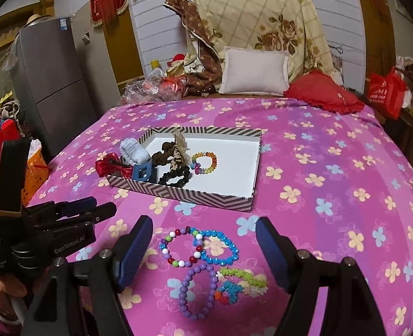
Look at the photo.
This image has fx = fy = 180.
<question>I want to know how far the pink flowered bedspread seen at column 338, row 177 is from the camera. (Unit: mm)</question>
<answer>I'd estimate 295 mm.</answer>
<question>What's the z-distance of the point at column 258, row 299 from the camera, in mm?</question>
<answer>Looks like 163 mm.</answer>
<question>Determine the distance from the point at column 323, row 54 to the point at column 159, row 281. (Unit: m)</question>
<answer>About 1.224 m, straight-line.</answer>
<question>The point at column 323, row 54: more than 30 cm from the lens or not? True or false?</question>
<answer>True.</answer>
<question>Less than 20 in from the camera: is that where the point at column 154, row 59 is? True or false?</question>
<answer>False.</answer>
